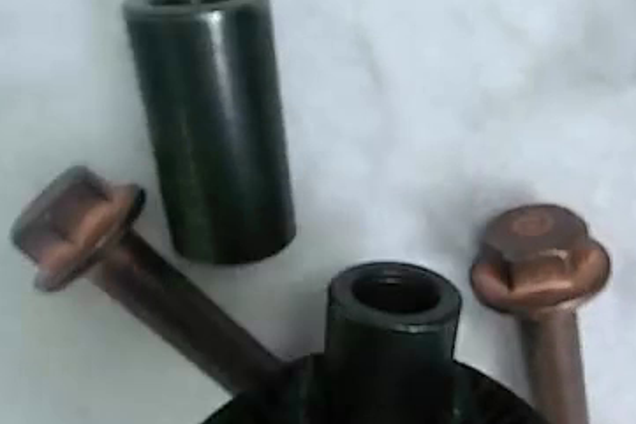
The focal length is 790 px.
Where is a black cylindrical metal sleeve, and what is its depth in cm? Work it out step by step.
Pixel: (201, 37)
Edge pixels: (149, 135), (280, 113)
Apparent size = sqrt((280 - 149)**2 + (135 - 113)**2) = 133 px
Actual size ~ 1.8 cm
Distance = focal length * actual size / apparent size = 790 * 1.8 / 133 = 10.7 cm
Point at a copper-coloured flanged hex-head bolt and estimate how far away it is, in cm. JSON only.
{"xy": [541, 266], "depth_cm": 11.8}
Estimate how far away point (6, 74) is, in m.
0.116
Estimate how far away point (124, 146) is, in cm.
12.3
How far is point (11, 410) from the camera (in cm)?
14.7
